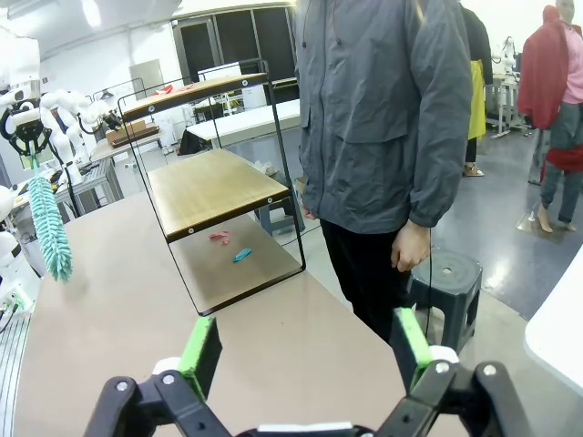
Distance from the shelf seen at 214,187 to point 86,90?
Answer:
19.5 ft
How far does the shelf seen at 214,187 lie from the point of view of this shot?
Answer:
1.9 ft
In this image, which is closer: point 519,197 or point 222,380?
Answer:
point 222,380
